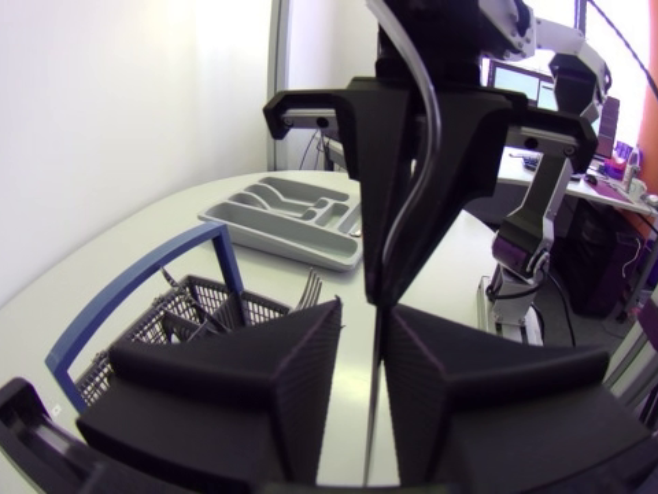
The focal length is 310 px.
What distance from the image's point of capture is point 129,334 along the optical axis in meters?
0.273

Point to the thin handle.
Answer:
(374,398)

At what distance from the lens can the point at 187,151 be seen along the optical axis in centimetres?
93.0

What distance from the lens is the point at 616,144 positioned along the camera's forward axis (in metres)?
1.323

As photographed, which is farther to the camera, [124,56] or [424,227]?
[124,56]

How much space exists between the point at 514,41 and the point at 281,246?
19.71 inches

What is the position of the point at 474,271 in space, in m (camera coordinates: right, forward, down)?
(0.290, 0.572, 0.052)

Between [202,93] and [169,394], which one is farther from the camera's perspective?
[202,93]

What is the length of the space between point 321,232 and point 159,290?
337 millimetres

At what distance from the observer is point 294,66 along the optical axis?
1.385 m

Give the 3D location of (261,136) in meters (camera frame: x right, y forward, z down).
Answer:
(-0.313, 1.314, -0.489)

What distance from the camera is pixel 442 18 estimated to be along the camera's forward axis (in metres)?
0.100

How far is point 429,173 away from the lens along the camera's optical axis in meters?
0.090

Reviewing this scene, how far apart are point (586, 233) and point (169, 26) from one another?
87.91 inches

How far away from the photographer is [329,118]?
0.142 metres

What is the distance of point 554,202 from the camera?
1.120 ft

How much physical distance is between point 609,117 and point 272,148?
1.930 meters

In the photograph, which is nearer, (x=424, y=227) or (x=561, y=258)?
(x=424, y=227)
